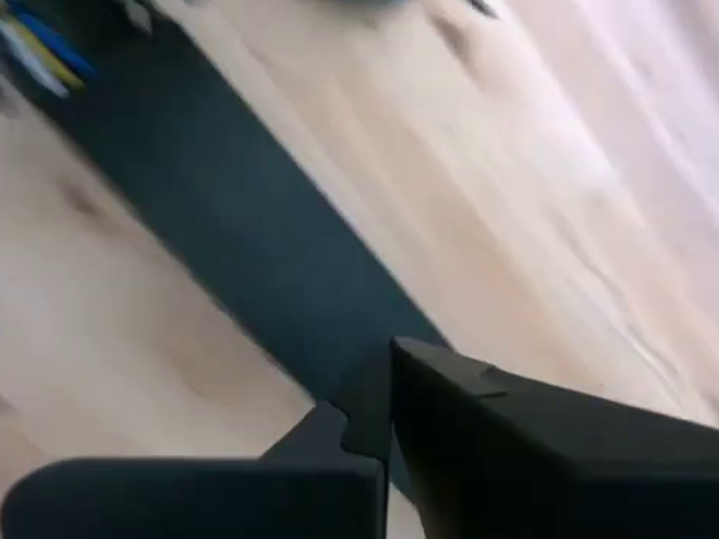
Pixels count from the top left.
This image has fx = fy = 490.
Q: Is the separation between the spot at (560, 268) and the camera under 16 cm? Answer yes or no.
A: No
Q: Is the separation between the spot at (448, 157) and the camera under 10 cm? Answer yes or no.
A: No
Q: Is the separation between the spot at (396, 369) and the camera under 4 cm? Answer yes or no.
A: No
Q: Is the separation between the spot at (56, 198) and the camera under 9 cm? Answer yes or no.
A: No
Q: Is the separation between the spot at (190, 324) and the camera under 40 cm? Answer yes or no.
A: Yes
